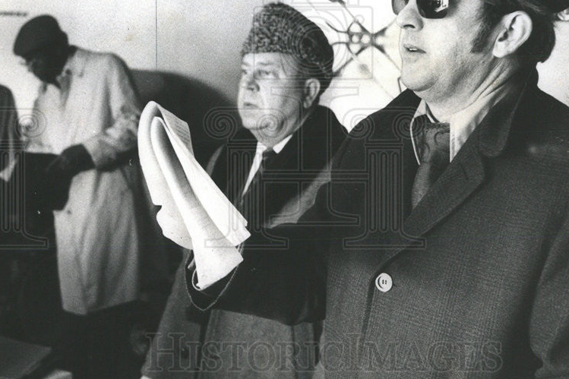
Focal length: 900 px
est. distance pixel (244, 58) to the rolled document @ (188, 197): 0.22 m
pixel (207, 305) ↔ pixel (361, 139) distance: 0.33 m
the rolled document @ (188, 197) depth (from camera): 1.31 m
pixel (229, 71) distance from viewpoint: 1.31 m
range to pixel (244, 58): 1.31 m
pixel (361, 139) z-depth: 1.31 m
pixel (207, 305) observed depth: 1.31 m
